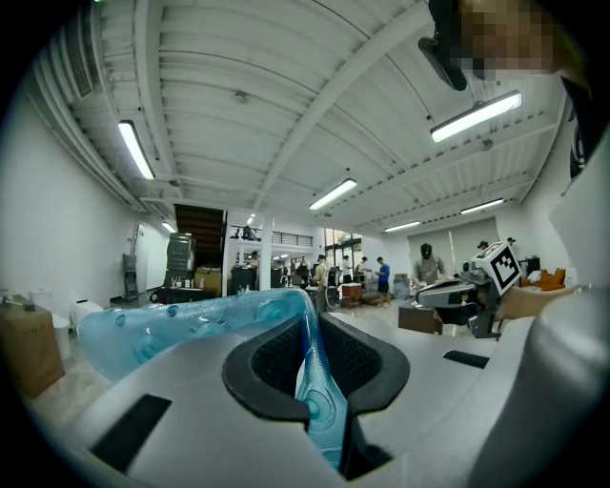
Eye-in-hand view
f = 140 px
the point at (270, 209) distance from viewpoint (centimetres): 362.4
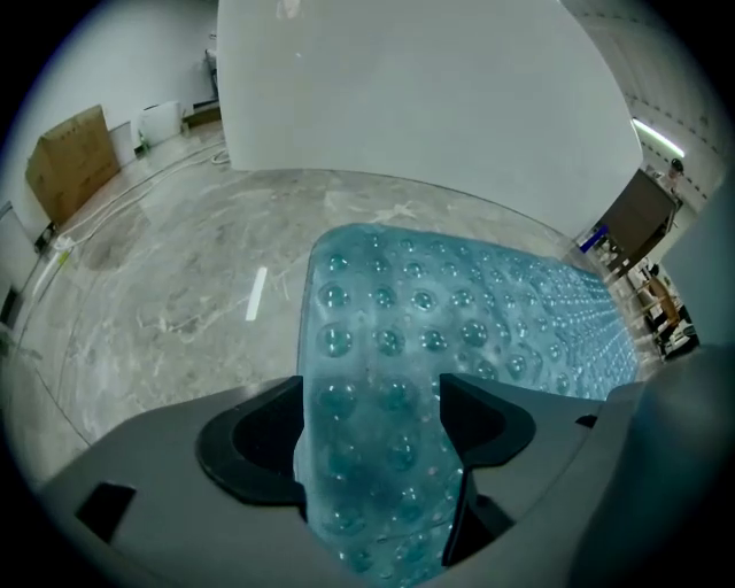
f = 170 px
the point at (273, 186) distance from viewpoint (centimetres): 25.2
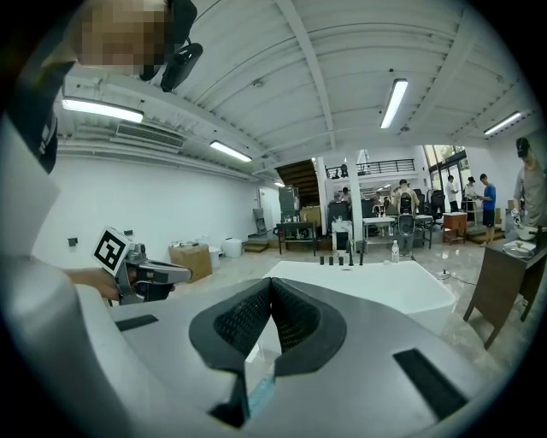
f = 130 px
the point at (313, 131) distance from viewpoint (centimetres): 250.2
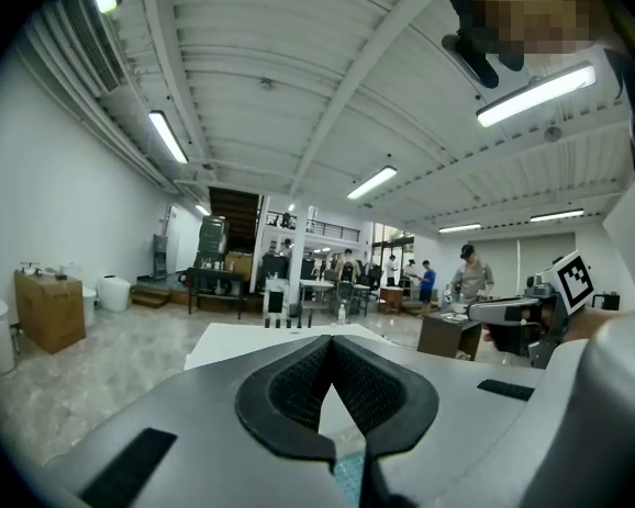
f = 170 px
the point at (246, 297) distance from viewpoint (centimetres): 340.5
